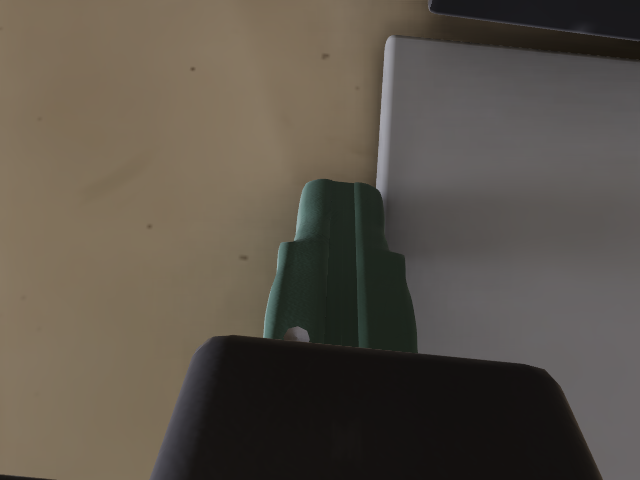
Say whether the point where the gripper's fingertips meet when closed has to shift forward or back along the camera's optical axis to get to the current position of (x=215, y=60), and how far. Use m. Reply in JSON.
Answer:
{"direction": "forward", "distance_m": 0.026}

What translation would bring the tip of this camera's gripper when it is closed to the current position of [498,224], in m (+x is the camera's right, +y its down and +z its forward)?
(0.045, 0.005, 0.000)

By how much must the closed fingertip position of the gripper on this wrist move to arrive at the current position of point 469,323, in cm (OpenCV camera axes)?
(3.4, 3.1, -1.0)

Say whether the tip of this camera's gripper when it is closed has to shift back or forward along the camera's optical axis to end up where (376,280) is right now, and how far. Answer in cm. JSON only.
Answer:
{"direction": "back", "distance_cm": 4.9}

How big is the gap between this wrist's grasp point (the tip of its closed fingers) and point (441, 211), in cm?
2.9

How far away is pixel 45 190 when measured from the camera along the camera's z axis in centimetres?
17.5

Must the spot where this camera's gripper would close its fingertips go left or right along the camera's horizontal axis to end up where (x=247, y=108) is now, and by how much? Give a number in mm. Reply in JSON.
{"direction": "left", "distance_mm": 28}

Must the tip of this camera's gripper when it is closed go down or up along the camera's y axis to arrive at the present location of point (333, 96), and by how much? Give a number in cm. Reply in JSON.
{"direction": "up", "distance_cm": 3.7}

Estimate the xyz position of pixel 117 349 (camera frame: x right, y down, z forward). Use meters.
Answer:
(-0.054, 0.029, 0.160)

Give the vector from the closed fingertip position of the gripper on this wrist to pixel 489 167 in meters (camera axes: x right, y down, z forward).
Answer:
(0.044, -0.012, 0.007)

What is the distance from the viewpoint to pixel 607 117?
0.183m

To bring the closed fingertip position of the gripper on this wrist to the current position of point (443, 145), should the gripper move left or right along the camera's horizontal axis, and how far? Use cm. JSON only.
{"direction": "right", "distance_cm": 3.1}

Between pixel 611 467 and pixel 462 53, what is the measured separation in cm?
12.5

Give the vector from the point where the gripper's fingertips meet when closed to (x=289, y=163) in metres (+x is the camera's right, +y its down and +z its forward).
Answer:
(-0.015, -0.014, 0.014)

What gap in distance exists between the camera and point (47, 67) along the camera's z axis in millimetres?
191

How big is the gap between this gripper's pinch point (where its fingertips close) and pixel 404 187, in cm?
2.0

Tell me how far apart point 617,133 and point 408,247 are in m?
0.076

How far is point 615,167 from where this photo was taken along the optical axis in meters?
0.177

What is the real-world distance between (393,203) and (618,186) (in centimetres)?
6.7

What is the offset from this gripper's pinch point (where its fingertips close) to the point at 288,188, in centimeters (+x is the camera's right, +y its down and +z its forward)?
(-1.5, -0.7, 1.1)
